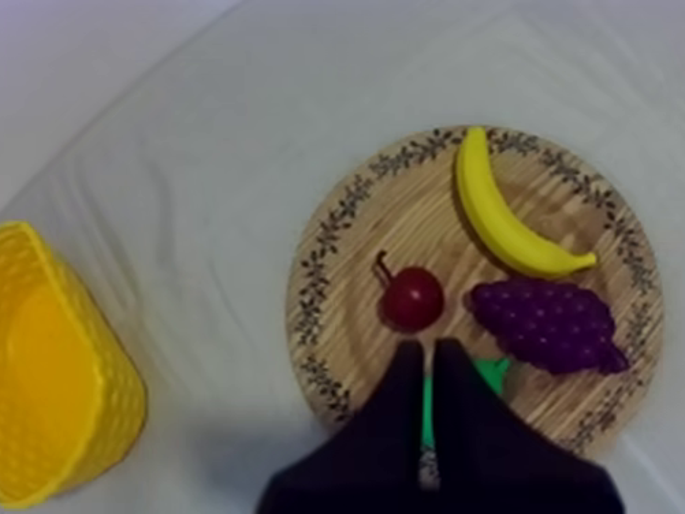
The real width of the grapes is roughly 7.3 cm.
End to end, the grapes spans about 11.6 cm.
